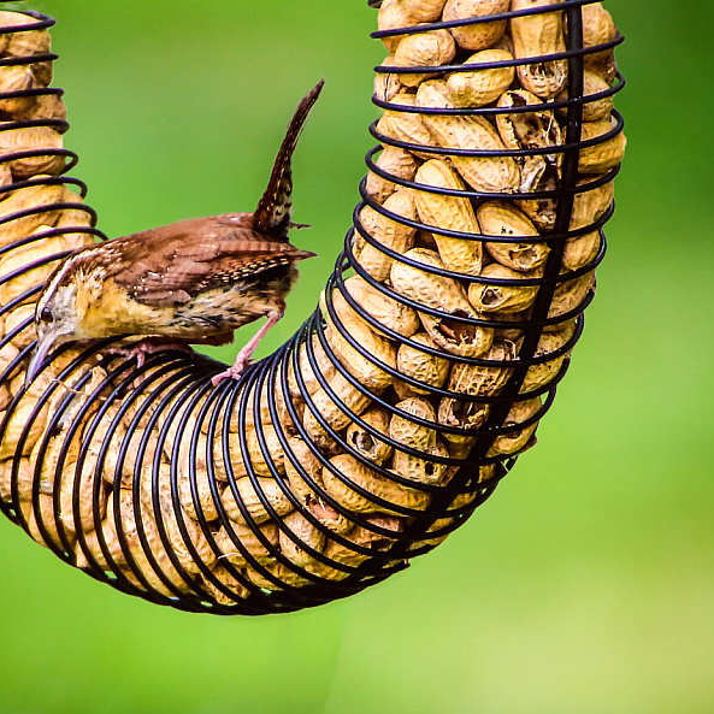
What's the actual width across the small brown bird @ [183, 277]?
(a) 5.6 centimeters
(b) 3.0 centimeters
(a)
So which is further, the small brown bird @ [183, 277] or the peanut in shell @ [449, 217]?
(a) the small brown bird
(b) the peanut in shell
(a)
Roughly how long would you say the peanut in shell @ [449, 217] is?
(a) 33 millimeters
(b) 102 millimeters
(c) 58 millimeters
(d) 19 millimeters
(a)
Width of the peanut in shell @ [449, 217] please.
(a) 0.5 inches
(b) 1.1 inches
(a)
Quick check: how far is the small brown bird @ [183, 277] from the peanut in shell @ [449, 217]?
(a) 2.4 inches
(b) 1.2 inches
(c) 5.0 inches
(c)
